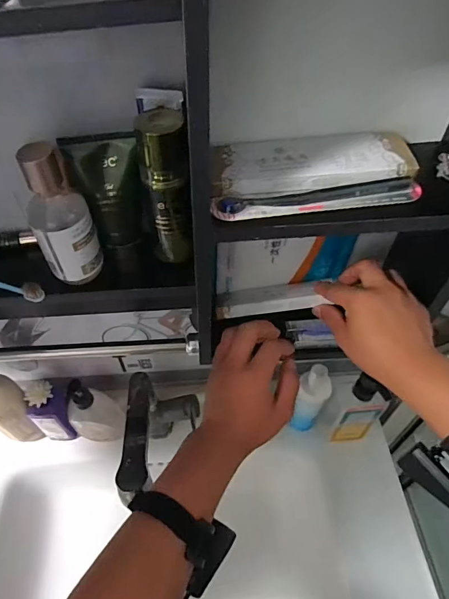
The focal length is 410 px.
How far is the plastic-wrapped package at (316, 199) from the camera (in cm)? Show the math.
Endpoints: (211, 211), (422, 189)
Real size ≈ 18.6 cm
Apparent size = √((422 - 211)² + (211 - 189)²) = 212 px
Distance from the camera = focal length · real size / apparent size = 410 · 18.6 / 212 = 36.0 cm
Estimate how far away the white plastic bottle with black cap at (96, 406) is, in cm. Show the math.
Endpoints: (72, 380), (121, 438)
Real size ≈ 12.9 cm
Apparent size = √((121 - 72)² + (438 - 380)²) = 76 px
Distance from the camera = focal length · real size / apparent size = 410 · 12.9 / 76 = 69.6 cm
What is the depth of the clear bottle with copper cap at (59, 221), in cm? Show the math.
Endpoints: (24, 144), (90, 281)
Real size ≈ 14.8 cm
Apparent size = √((90 - 24)² + (281 - 144)²) = 152 px
Distance from the camera = focal length · real size / apparent size = 410 · 14.8 / 152 = 39.9 cm
